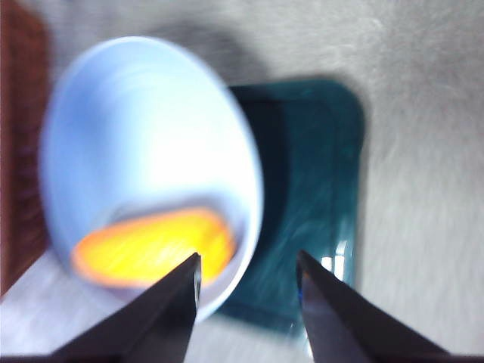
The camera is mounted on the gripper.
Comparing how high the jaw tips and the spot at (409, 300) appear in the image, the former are higher.
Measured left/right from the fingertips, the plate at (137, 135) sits 3.3 inches to the left.
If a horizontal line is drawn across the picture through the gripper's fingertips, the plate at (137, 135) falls above it.
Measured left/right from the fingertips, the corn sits 2.3 inches to the left.
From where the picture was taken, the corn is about 8.1 inches away.
